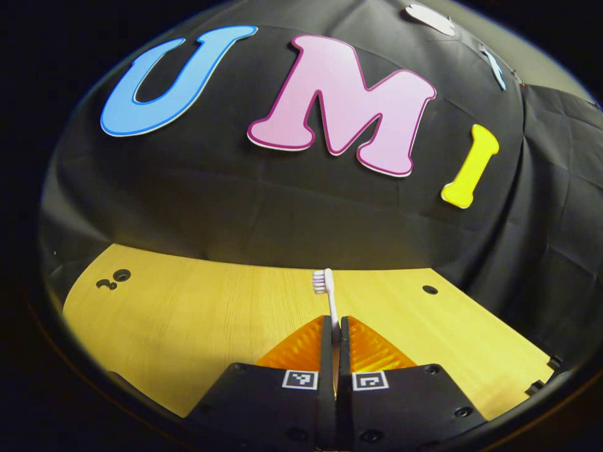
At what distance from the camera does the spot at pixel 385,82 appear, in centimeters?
28.3cm.
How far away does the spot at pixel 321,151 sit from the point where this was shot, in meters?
0.352m.
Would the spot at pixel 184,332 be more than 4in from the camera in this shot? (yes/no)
Yes.
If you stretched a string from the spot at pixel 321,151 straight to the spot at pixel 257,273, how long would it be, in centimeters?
33.4cm.
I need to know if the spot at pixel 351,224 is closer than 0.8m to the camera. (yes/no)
Yes.
